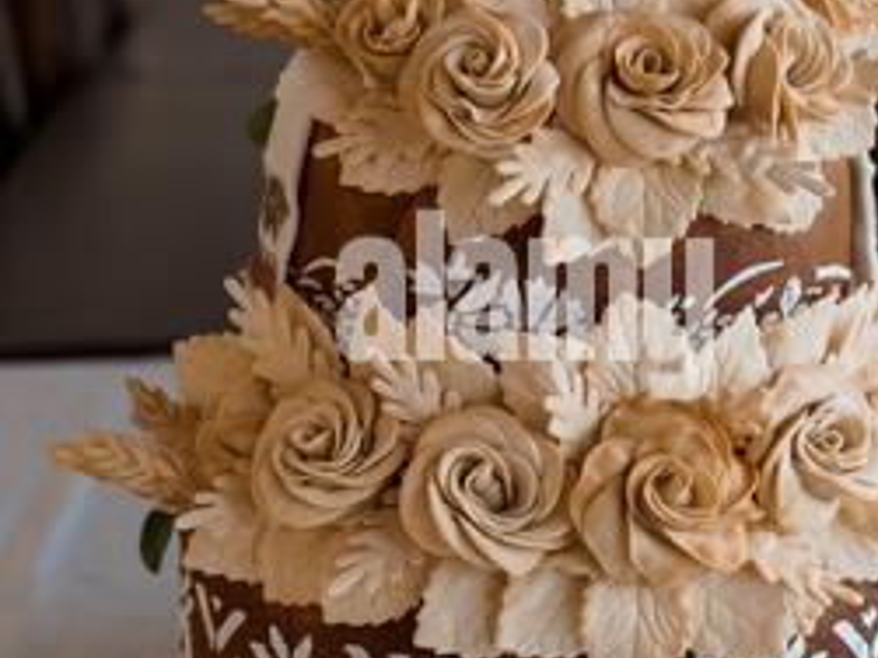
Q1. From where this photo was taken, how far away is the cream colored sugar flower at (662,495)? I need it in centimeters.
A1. Roughly 113.5 cm

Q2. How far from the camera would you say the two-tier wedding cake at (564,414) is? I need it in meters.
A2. Roughly 1.138 m

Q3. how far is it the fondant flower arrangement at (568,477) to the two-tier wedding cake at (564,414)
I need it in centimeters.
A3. Roughly 2.3 cm

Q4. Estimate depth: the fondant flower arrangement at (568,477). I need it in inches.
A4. Roughly 45.0 in

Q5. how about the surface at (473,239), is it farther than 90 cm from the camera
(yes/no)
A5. Yes

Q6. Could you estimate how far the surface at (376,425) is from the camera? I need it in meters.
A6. Roughly 1.159 m

